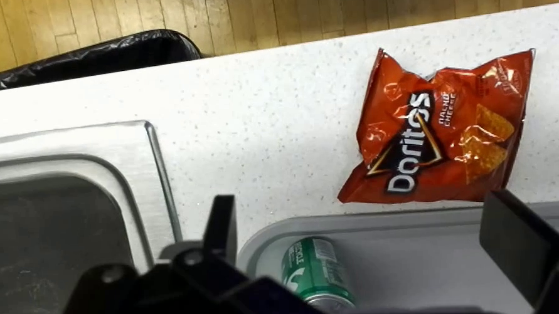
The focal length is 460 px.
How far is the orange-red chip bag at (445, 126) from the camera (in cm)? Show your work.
Actual size ≈ 12.6 cm
Opposite edges: (358, 126), (521, 126)
Apparent size = 521 - 358 = 163 px
Distance = focal length · actual size / apparent size = 460 · 12.6 / 163 = 35.6 cm
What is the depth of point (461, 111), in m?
0.350
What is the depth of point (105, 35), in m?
1.172
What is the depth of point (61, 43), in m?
1.178
